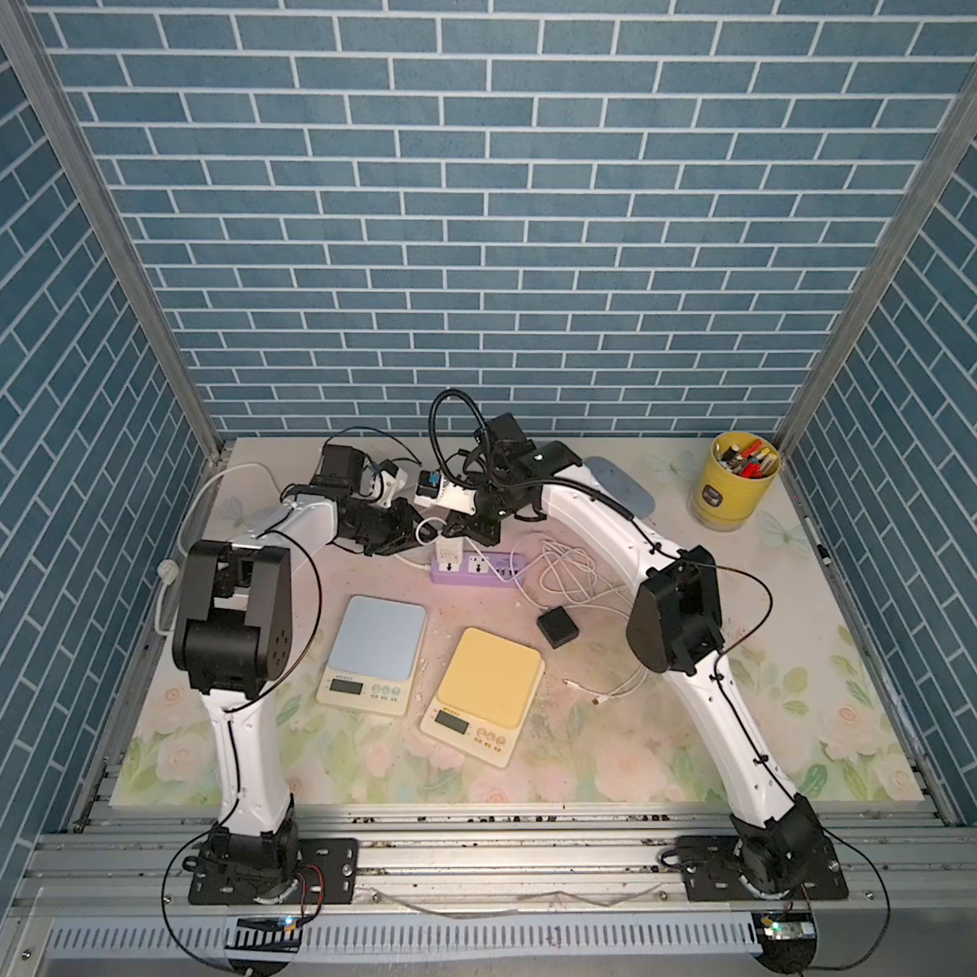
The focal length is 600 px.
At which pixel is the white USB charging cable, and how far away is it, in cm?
(547, 571), 101.7 cm
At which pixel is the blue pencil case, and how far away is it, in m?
(636, 501), 1.131 m
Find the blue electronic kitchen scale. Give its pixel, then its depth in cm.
(374, 654), 90.8 cm
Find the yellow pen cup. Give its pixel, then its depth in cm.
(735, 480), 100.5 cm
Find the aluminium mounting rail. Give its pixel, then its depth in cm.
(507, 851), 78.0 cm
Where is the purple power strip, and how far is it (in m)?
(479, 568), 1.008 m
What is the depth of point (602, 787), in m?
0.824
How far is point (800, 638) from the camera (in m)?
0.974
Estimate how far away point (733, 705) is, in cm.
66.1
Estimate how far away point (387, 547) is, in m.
0.907
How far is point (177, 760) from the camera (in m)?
0.841
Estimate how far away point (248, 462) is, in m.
1.194
